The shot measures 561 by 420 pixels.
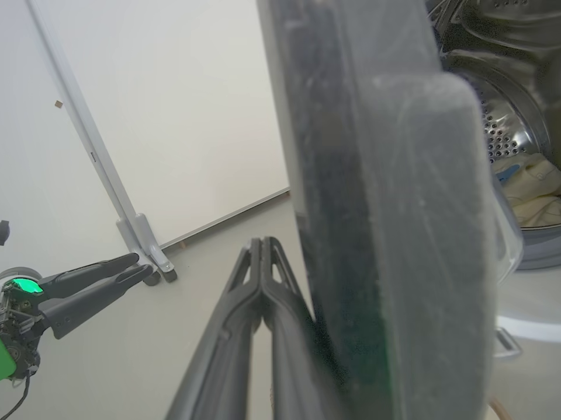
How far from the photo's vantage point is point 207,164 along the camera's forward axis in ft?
4.114

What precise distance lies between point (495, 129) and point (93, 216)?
1.270 metres

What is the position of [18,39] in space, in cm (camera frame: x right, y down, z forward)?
(-82.0, -53.7, 81.6)

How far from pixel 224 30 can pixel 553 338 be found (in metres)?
1.277

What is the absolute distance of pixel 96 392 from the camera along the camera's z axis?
631 mm

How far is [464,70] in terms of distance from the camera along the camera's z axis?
538mm

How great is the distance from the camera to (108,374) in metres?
0.674

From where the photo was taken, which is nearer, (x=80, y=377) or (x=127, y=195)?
(x=80, y=377)

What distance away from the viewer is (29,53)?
33.16 inches

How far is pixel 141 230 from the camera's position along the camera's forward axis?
45.63 inches

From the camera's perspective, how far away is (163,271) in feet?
3.396

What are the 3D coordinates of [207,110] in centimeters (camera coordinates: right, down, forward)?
(-30.8, -41.6, 118.0)

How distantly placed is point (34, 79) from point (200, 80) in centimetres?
55.5

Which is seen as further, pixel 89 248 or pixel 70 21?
pixel 89 248

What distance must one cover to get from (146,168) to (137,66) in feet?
1.234

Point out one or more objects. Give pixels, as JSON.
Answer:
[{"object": "clothes", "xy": [534, 187]}]

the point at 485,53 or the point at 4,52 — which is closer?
the point at 485,53

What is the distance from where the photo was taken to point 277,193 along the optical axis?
1.513 m
